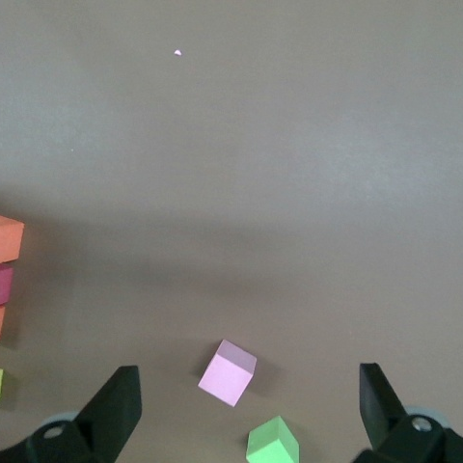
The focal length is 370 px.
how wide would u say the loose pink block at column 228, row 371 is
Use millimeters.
65 millimeters
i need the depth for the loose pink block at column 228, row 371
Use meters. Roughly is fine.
0.55 meters
